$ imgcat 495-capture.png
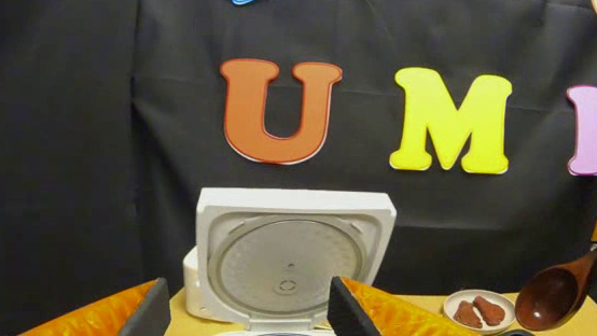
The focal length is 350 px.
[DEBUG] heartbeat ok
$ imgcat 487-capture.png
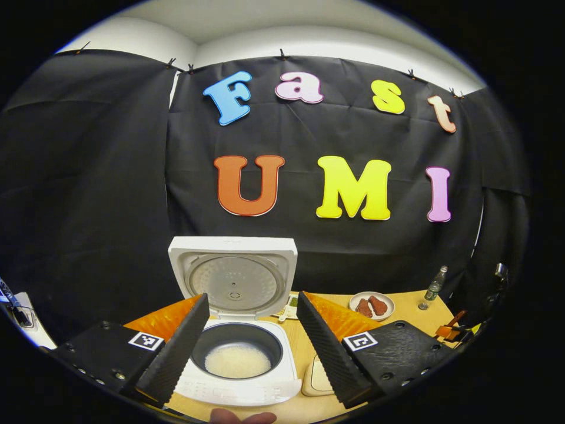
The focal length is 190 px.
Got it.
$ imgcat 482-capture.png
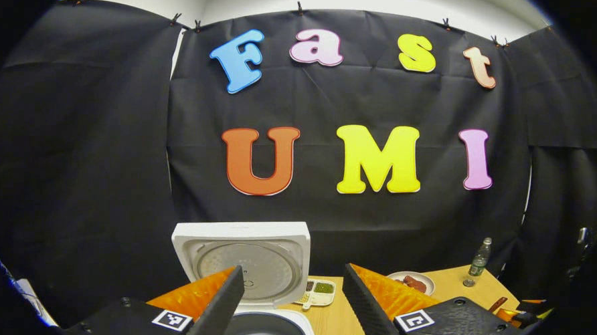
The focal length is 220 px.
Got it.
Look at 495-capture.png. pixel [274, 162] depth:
88.3 cm
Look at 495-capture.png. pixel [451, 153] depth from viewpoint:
84.0 cm
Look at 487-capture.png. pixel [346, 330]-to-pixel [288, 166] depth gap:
70.4 cm
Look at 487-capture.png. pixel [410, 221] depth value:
71.8 cm
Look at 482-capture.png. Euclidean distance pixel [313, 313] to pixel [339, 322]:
8.5 cm
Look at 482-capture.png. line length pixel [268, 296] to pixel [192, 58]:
114.0 cm
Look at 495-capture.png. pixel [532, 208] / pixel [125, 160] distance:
112.7 cm
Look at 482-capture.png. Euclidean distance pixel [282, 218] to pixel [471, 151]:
85.2 cm
